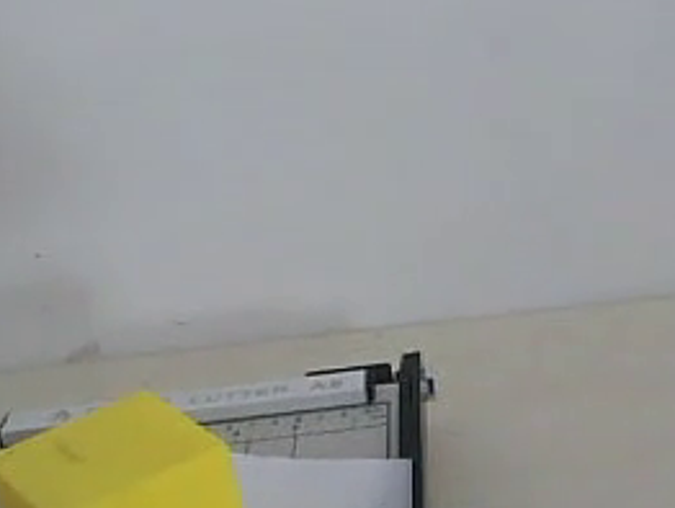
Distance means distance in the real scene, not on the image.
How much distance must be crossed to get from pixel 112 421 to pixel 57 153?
27.2cm

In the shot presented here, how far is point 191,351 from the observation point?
0.728 metres

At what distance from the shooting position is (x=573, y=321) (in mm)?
687

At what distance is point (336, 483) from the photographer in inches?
19.60

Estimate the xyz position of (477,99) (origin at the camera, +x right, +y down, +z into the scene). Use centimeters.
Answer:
(7.3, -8.0, 65.5)

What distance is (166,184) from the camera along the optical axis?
0.688 meters

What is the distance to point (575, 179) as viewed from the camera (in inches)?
26.37

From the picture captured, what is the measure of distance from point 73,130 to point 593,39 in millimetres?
274

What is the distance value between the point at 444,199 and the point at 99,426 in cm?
28.8

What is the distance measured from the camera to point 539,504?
1.734 ft

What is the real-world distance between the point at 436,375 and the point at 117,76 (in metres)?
0.225

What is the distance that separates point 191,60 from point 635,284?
268 millimetres

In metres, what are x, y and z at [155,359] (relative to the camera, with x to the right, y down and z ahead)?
(-0.102, 0.060, 0.727)

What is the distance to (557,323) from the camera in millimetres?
687

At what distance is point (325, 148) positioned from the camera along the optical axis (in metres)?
0.673

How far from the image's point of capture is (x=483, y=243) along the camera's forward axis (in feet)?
2.263

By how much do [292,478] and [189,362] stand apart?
222mm

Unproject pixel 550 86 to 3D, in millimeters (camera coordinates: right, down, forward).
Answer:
(110, -86, 649)
